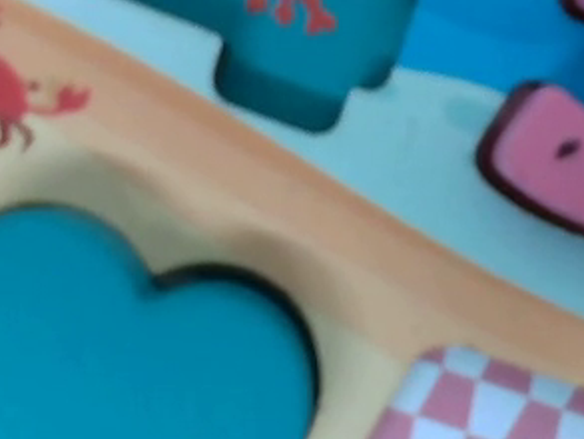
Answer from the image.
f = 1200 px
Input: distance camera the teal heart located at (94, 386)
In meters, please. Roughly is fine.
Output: about 0.09 m
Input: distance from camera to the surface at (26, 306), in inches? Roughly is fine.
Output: about 4 in
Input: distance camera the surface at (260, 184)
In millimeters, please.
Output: about 95 mm
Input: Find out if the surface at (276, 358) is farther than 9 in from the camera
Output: no
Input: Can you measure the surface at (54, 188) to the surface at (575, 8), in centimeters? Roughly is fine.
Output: about 4 cm
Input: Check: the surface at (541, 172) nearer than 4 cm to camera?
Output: no
